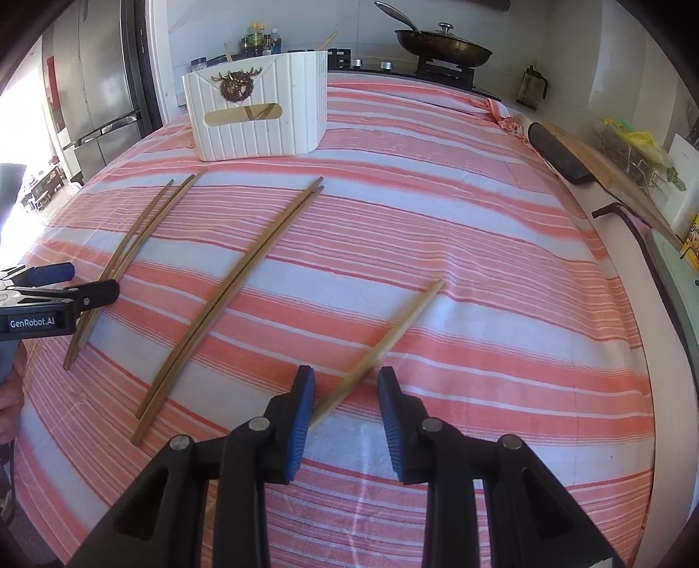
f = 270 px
Which one is more distant from the lens: the surface at <275, 315> or the surface at <265, 137>?
1. the surface at <265, 137>
2. the surface at <275, 315>
-> 1. the surface at <265, 137>
Depth estimate for the surface at <175, 424>, please.
1. 10 cm
2. 1 cm
3. 3 cm
4. 5 cm
-> 1. 10 cm
Which lies at a shorter distance from the camera: the surface at <491, 408> or the surface at <304, 282>?
1. the surface at <491, 408>
2. the surface at <304, 282>
-> 1. the surface at <491, 408>
Can you measure the surface at <541, 122> to the surface at <491, 408>?
1. 108 cm
2. 57 cm
-> 2. 57 cm
In terms of depth, which comes first from the camera: the surface at <234, 284> or the surface at <541, 122>?
1. the surface at <234, 284>
2. the surface at <541, 122>
-> 1. the surface at <234, 284>
